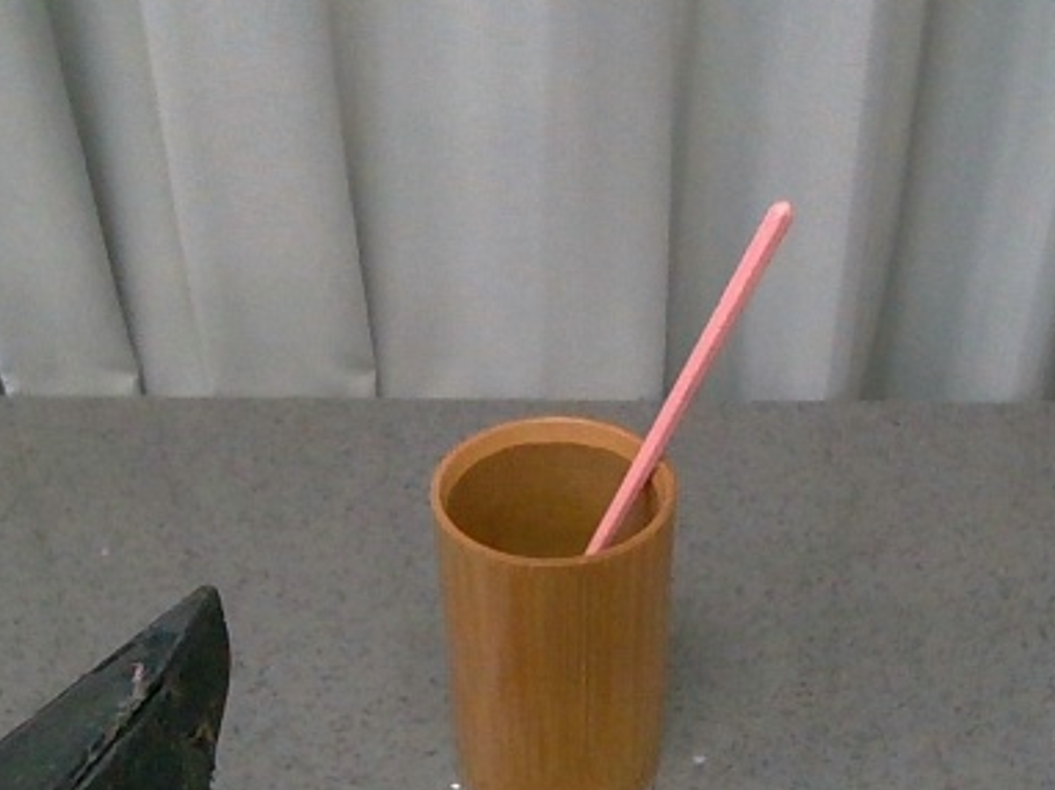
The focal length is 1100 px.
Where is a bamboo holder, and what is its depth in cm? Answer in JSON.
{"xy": [553, 661], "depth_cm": 35.6}
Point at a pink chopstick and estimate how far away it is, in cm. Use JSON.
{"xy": [691, 371], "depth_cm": 37.1}
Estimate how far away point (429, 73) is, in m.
0.577
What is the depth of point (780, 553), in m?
0.535
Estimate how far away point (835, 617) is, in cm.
49.7
